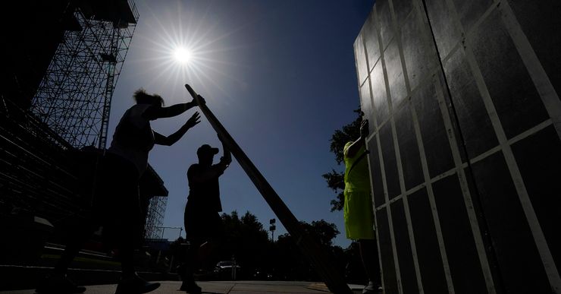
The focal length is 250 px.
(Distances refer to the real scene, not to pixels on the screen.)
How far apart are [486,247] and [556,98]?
30.5 inches

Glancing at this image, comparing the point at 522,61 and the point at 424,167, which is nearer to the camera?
the point at 522,61

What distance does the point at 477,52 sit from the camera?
1409mm

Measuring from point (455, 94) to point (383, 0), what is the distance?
1.74 m

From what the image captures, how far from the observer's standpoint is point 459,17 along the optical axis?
1570mm

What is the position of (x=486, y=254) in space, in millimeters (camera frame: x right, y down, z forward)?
(1066, 557, 1307)

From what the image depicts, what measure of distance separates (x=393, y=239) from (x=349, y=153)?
1192mm

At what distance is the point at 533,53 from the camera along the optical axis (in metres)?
1.10

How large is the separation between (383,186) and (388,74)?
3.62 feet

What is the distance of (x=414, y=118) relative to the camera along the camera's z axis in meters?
2.01

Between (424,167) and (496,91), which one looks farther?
(424,167)

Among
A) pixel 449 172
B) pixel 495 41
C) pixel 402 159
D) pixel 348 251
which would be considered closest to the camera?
pixel 495 41

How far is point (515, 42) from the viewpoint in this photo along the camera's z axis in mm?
1186

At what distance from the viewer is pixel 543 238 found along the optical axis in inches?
41.1

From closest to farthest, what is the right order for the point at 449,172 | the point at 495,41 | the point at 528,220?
the point at 528,220 → the point at 495,41 → the point at 449,172

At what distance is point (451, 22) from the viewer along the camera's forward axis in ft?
5.37

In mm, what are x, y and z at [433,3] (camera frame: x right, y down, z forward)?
(1126, -1056, 1860)

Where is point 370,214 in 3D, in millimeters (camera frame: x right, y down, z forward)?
(1001, 752, 2812)

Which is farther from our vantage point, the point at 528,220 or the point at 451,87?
the point at 451,87

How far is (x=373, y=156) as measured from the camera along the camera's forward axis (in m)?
2.74

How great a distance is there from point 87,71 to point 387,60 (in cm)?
2706

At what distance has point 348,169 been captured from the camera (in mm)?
3162

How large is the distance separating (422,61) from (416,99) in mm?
286
